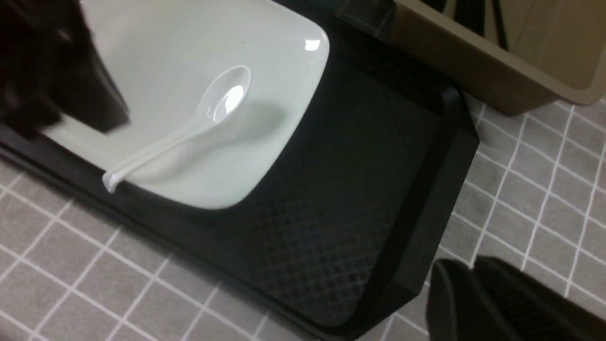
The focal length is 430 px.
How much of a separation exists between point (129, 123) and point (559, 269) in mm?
436

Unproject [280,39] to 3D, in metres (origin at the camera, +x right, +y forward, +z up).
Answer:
(-0.032, 0.449, 0.146)

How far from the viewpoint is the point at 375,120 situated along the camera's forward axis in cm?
44.7

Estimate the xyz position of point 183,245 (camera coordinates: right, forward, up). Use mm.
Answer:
(-108, 365, -57)

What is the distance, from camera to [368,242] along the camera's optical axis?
39.7 cm

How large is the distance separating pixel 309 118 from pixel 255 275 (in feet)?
0.541

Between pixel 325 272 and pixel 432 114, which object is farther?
pixel 432 114

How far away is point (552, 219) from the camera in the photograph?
445 millimetres

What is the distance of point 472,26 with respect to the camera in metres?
0.516

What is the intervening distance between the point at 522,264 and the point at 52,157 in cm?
44.4

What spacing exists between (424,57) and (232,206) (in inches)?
10.12

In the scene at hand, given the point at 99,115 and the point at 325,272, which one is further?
the point at 325,272

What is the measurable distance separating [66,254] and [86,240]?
17 millimetres

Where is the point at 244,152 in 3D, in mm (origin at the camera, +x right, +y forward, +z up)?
(-62, 400, 24)

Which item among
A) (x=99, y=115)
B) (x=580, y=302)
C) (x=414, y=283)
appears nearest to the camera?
(x=99, y=115)

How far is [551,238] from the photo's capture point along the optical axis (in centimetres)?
43.7

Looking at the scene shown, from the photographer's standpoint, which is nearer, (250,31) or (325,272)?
(325,272)

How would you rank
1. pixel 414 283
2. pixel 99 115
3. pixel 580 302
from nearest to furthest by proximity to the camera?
pixel 99 115 → pixel 414 283 → pixel 580 302

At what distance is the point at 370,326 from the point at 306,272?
0.228ft

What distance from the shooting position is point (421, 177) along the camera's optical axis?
1.393ft

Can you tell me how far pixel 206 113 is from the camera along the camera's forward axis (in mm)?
401

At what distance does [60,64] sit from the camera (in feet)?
0.763

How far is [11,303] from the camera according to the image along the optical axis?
1.078 feet
